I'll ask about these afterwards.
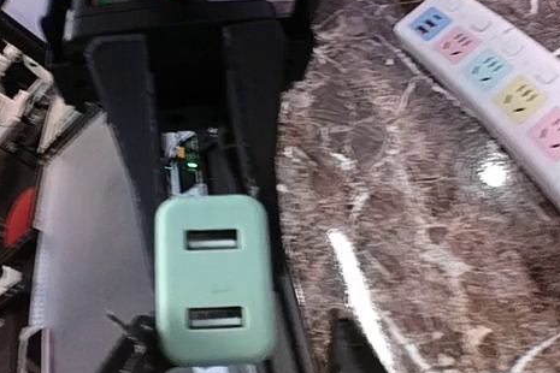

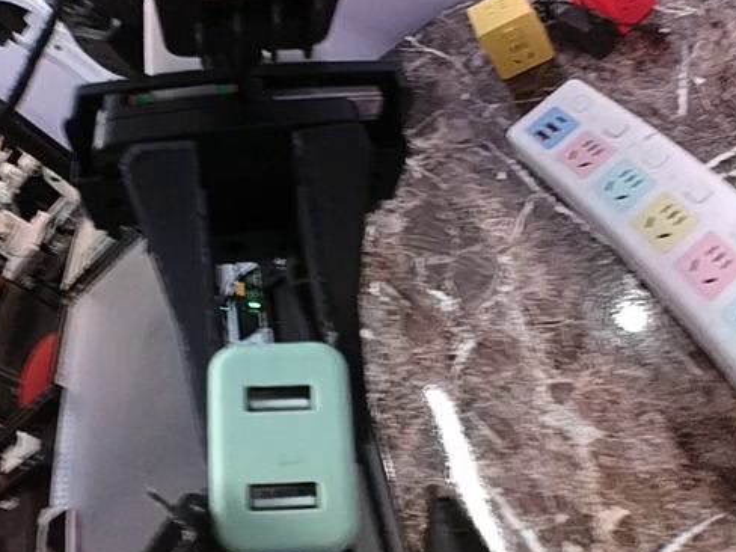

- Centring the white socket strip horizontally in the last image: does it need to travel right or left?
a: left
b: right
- a
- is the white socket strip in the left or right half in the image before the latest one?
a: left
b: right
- b
